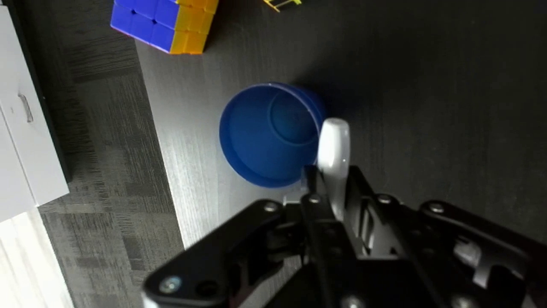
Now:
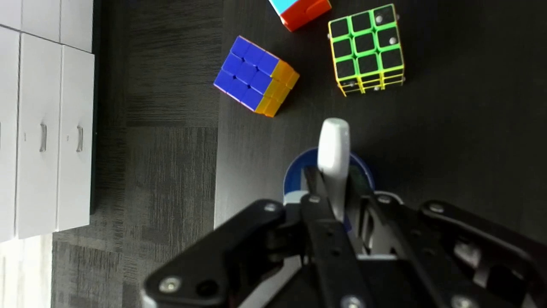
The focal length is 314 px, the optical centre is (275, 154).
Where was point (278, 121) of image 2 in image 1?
[209, 57]
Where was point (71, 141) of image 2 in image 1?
[17, 112]
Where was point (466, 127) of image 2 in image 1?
[424, 26]
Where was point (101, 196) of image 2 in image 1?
[73, 161]
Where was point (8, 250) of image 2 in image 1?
[2, 231]
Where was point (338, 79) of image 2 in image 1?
out of view
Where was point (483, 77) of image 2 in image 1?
out of view
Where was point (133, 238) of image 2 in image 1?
[119, 195]
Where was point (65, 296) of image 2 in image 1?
[71, 260]
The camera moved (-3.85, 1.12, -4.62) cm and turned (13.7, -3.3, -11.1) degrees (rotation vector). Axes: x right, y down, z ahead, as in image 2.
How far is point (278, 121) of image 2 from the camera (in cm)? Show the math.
Same point in image 1: (209, 57)
Lens distortion: small
With the camera's turn undone = (209, 57) rotated by (-13.7, 3.3, 11.1) degrees = (242, 127)
Shift in x = 242 − 278 = -36 px
Pixels from centre = 242 − 275 = -33 px
Depth = (focal length × move right − pixels from centre × move ahead) ÷ shift = (314 × (-3.85) − (-33) × (-4.62)) ÷ (-36) = (-1208.9 − 152.46) ÷ (-36) = -1361.36 ÷ (-36) = 37.8 cm
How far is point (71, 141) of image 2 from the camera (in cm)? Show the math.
Same point in image 1: (17, 112)
Lens distortion: small
With the camera's turn undone = (17, 112) rotated by (-13.7, 3.3, 11.1) degrees = (56, 143)
Shift in x = 56 − 71 = -15 px
Pixels from centre = 56 − 275 = -219 px
Depth = (focal length × move right − pixels from centre × move ahead) ÷ shift = (314 × (-3.85) − (-219) × (-4.62)) ÷ (-15) = (-1208.9 − 1011.78) ÷ (-15) = -2220.68 ÷ (-15) = 148.0 cm
